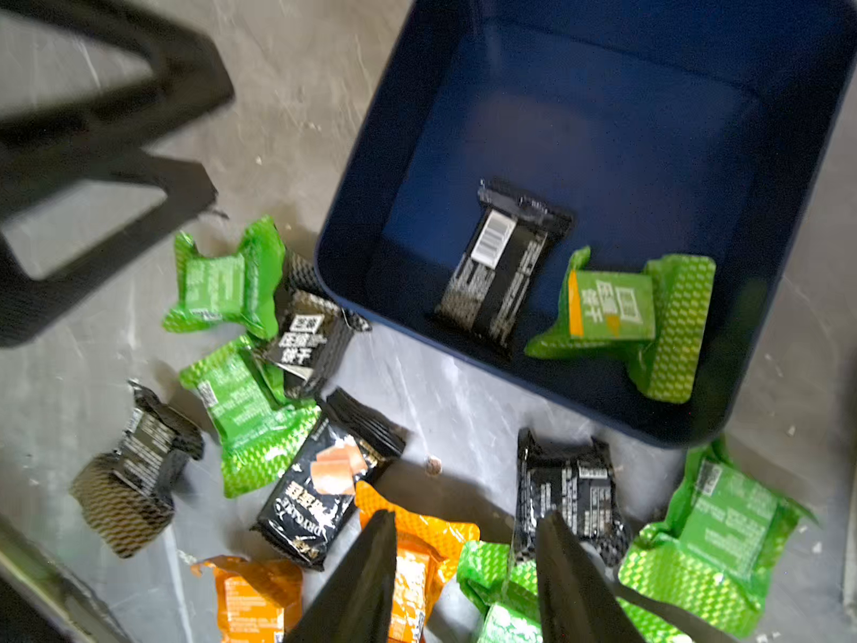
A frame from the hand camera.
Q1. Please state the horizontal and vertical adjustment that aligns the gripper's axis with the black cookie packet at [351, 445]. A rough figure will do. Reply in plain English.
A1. You'd move 6 cm to the left and 6 cm down.

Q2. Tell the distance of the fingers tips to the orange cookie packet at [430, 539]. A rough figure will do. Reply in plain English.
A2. 10 cm in a straight line.

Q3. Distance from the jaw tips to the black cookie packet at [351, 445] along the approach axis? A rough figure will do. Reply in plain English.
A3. 9 cm in the pointing direction.

